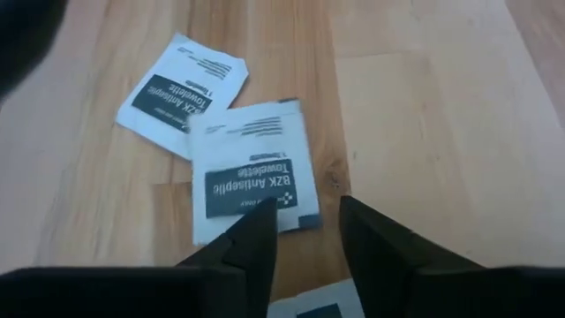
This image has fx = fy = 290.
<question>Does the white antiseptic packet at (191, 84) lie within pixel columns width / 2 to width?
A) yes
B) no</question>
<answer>B)</answer>
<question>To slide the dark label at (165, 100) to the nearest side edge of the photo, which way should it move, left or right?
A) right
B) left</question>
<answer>B)</answer>
